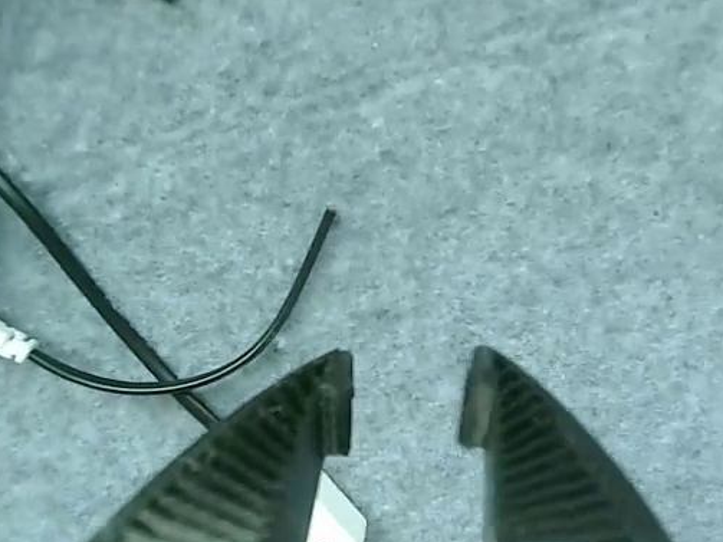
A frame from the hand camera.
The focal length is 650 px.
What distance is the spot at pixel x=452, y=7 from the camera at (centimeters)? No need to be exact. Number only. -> 19
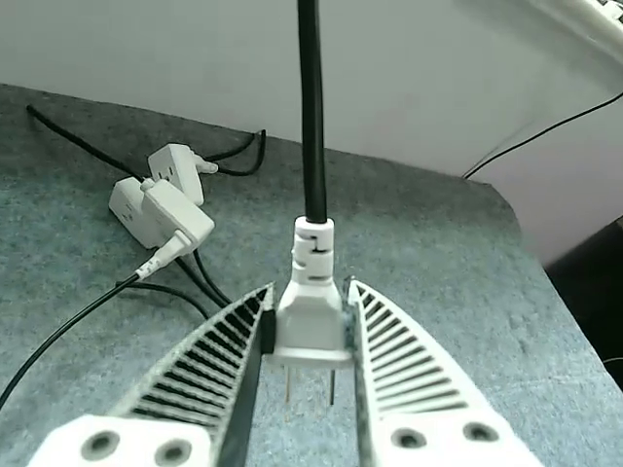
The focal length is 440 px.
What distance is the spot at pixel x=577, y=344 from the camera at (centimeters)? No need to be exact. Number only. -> 54
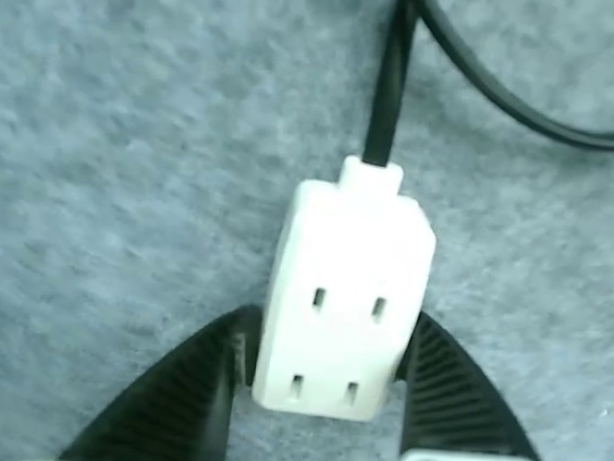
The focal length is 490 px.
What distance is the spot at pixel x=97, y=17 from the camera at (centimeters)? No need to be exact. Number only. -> 8
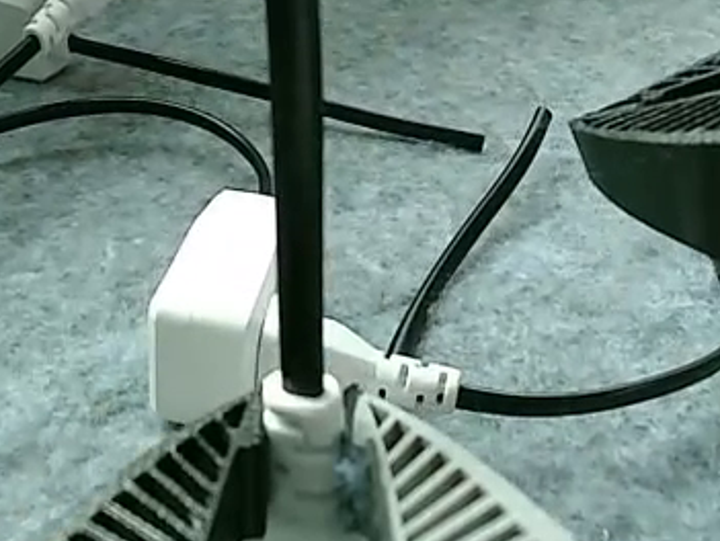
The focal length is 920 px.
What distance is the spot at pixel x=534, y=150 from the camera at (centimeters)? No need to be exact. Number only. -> 26
